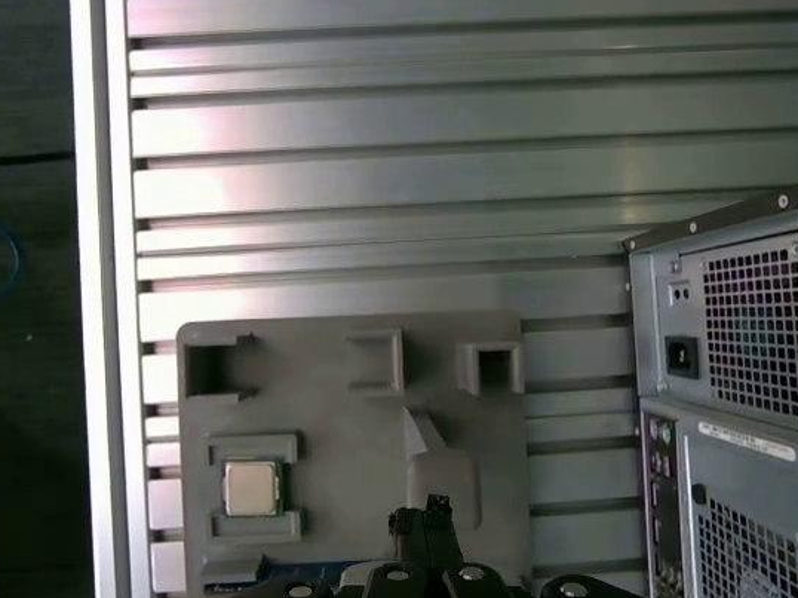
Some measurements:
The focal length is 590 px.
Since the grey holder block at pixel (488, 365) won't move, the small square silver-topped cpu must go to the right in the image to meet it.
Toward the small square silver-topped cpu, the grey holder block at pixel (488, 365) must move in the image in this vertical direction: down.
